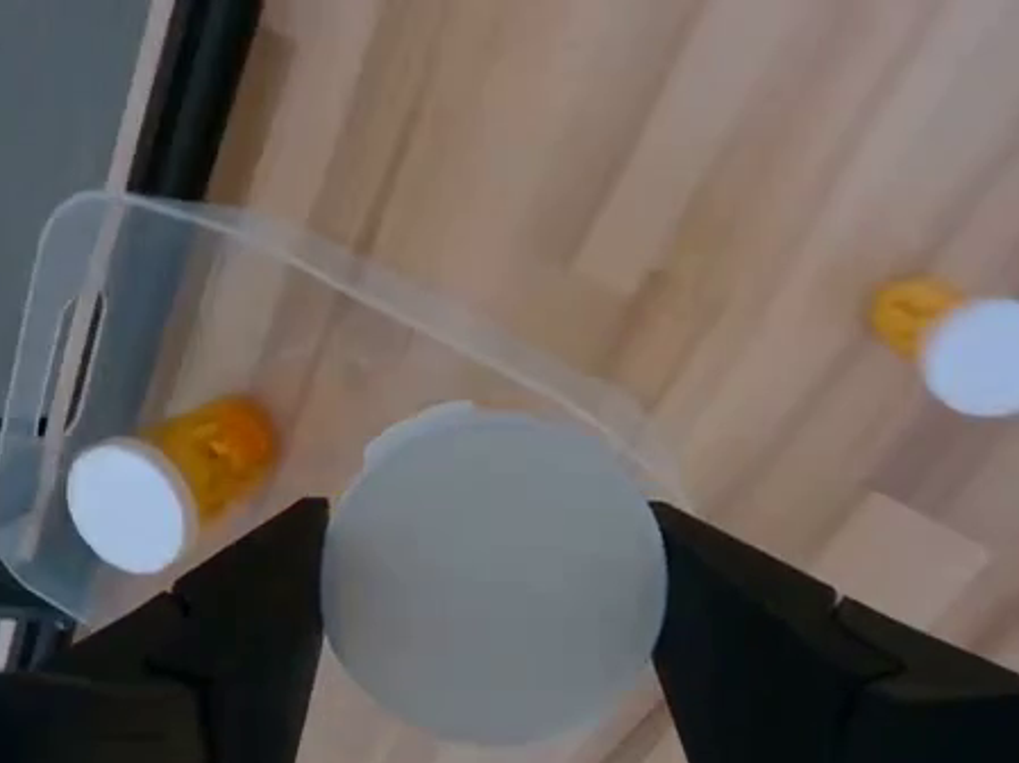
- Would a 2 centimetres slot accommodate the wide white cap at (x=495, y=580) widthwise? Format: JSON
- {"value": false}
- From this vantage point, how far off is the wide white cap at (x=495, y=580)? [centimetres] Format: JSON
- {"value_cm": 9.4}
